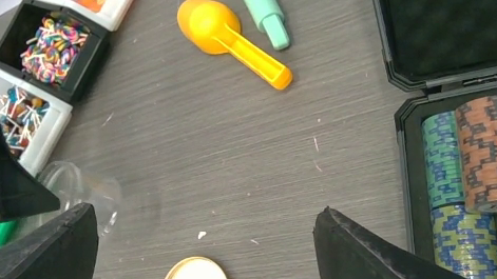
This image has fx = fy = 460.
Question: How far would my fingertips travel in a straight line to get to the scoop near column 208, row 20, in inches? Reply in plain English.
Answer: roughly 16.8 in

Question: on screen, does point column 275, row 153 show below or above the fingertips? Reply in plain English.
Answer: In the photo, point column 275, row 153 is above the fingertips.

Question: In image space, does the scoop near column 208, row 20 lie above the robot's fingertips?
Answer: yes

